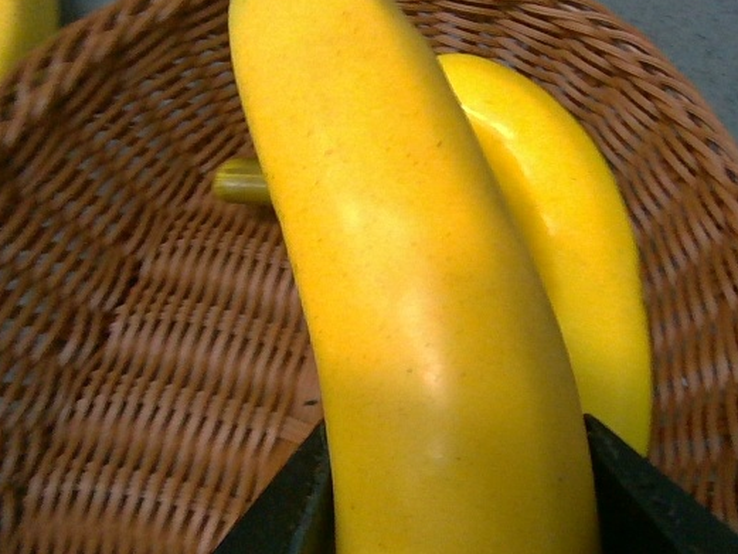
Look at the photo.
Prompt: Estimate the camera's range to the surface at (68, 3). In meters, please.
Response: About 0.288 meters.

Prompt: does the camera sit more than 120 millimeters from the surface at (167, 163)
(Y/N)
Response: Y.

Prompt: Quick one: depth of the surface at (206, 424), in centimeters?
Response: It's 19.6 centimeters away.

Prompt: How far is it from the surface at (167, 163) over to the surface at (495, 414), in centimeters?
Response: Close to 18.6 centimeters.

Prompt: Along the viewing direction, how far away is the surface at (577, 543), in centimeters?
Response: Approximately 7.1 centimeters.

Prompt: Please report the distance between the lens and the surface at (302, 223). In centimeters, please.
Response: Around 8.5 centimeters.

